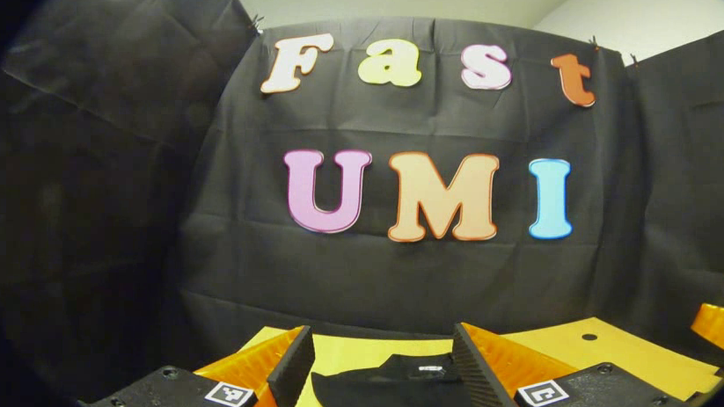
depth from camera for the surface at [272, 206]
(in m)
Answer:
0.902 meters.
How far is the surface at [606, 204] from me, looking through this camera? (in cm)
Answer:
63.2 centimeters.
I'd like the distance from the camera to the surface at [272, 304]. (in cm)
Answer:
86.2 centimeters.
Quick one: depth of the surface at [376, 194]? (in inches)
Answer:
33.3 inches.
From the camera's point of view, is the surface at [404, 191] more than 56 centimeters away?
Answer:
Yes.
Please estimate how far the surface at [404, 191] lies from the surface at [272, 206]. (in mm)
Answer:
438 millimeters.
